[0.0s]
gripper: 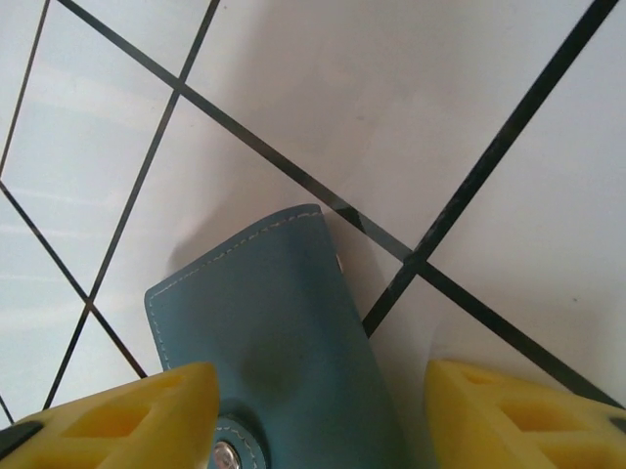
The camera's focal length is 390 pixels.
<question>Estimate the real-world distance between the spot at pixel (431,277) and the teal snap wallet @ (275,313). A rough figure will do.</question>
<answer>~39 millimeters</answer>
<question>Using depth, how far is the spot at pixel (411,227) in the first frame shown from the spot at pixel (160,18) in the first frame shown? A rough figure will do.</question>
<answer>~118 millimeters</answer>
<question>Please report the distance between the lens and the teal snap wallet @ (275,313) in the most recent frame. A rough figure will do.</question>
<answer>~95 millimeters</answer>
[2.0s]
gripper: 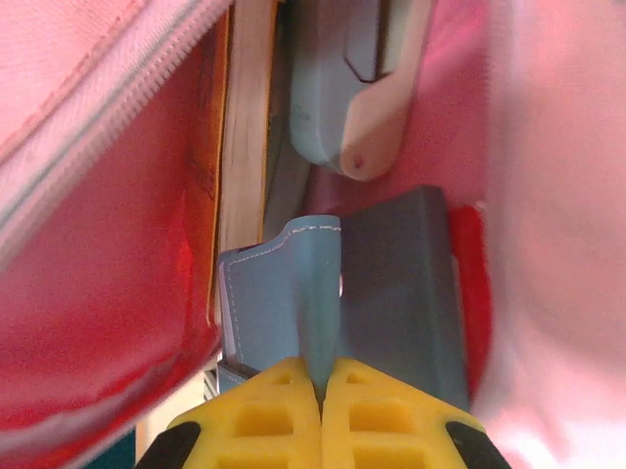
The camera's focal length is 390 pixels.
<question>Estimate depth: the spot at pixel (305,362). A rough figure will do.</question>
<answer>~85 millimeters</answer>
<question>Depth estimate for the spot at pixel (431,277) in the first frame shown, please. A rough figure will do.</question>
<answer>~93 millimeters</answer>
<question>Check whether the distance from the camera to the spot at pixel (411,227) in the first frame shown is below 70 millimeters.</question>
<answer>no</answer>
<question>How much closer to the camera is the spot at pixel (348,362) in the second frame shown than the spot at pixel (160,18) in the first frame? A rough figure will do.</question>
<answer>52 millimeters</answer>
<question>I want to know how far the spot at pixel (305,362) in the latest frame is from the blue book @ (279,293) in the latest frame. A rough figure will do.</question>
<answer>~24 millimeters</answer>
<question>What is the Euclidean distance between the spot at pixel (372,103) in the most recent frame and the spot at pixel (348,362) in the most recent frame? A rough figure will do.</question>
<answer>~126 millimeters</answer>
